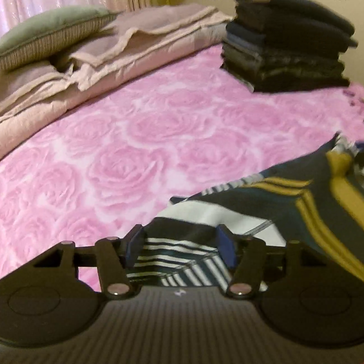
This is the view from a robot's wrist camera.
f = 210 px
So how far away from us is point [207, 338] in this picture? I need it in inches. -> 1.7
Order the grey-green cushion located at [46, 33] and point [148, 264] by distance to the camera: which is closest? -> point [148, 264]
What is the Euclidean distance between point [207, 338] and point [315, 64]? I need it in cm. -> 57.6
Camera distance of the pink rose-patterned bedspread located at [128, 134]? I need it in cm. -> 34.8
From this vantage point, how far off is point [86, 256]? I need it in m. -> 0.083
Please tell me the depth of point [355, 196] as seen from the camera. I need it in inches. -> 5.6
